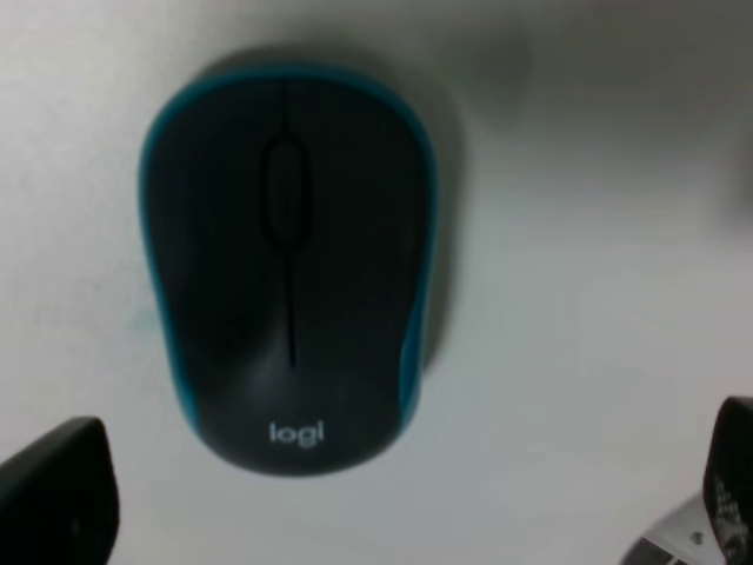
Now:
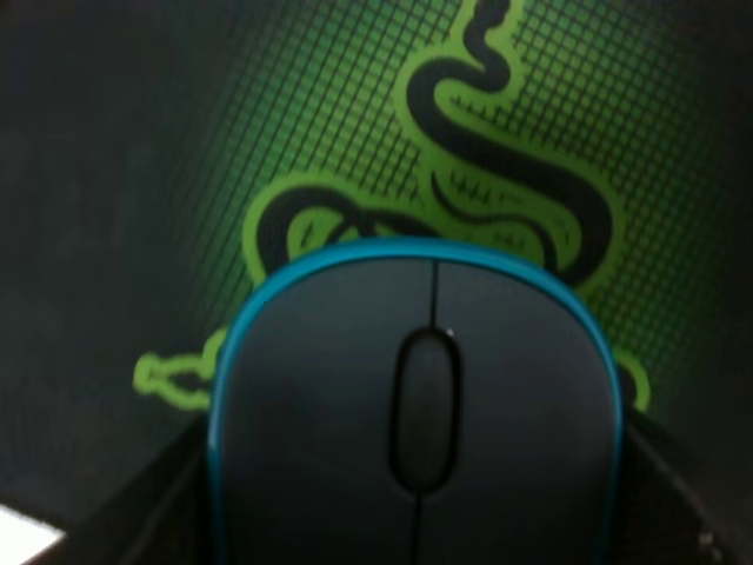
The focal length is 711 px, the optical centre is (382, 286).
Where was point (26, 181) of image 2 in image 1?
out of view
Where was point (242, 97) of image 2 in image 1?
out of view
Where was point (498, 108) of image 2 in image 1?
out of view
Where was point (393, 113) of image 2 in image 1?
out of view
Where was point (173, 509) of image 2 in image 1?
on the gripper
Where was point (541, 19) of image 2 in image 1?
out of view
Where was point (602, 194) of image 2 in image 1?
out of view
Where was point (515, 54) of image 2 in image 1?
out of view
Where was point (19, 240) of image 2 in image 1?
out of view
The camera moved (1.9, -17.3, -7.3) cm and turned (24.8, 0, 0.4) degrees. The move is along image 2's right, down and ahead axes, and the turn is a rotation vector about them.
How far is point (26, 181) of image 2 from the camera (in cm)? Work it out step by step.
Same point in image 1: out of view, so can't triangulate
Estimated depth ~ 17.5 cm
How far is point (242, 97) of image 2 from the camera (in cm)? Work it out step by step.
Same point in image 1: out of view, so can't triangulate
Estimated depth ~ 17.4 cm
